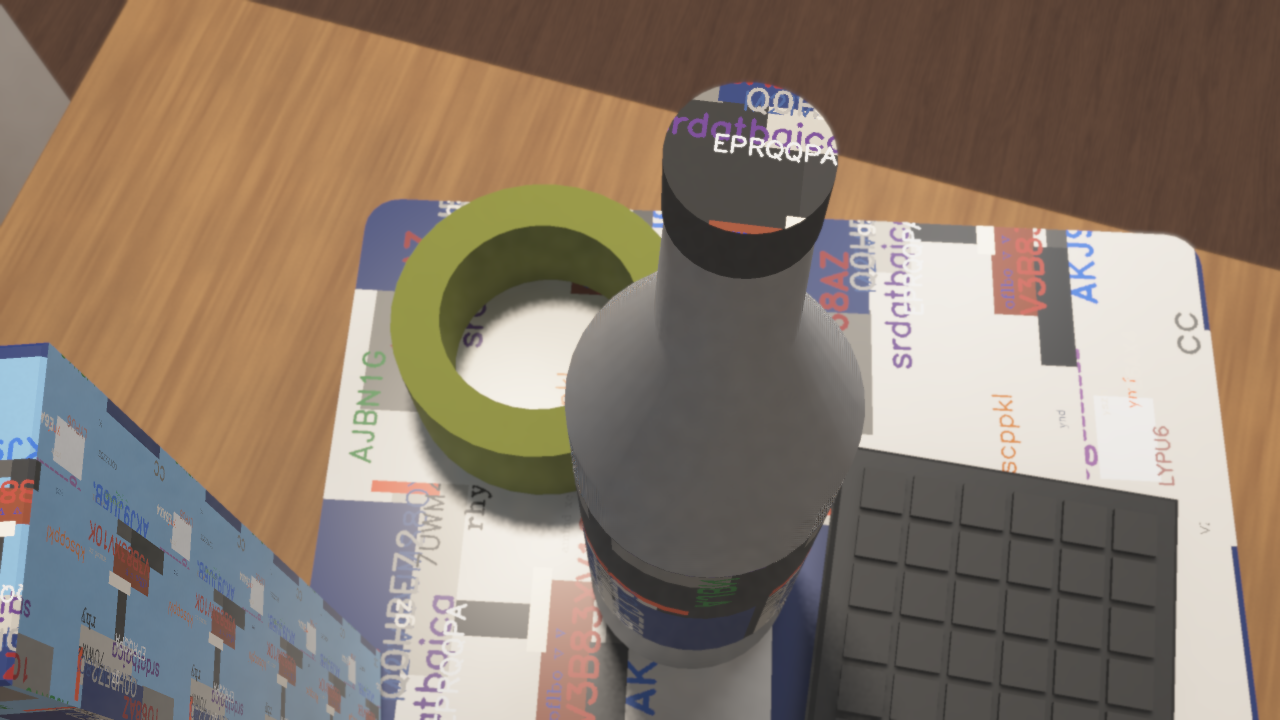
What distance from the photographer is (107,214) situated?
1.835ft

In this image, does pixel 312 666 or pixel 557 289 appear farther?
pixel 557 289

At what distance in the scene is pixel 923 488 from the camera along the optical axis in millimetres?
494

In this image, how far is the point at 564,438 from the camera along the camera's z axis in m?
0.47

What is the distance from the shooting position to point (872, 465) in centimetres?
50.0

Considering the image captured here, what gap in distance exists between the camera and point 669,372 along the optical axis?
0.28 meters

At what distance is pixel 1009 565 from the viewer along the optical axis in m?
0.48

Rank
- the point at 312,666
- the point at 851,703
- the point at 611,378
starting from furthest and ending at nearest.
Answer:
the point at 851,703
the point at 312,666
the point at 611,378

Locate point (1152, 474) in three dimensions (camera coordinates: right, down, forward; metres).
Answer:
(0.203, 0.045, 0.513)

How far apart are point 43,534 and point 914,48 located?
1.65 metres

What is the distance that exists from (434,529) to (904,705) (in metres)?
0.19

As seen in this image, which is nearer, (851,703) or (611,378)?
(611,378)

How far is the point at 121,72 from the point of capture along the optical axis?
0.59 metres

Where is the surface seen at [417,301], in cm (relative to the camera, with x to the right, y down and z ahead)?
(-8.4, -2.2, 49.0)

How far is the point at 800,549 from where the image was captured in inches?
14.01

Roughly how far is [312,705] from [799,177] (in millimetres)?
237

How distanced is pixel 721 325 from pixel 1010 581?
27.4 centimetres

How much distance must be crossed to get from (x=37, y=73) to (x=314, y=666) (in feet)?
1.70

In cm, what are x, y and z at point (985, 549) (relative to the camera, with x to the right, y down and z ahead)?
(12.9, 7.1, 48.4)

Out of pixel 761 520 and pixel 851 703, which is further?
pixel 851 703

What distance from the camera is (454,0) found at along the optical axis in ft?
5.76

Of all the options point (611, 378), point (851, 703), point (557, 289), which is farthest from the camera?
point (557, 289)

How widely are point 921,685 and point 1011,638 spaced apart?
0.129 feet
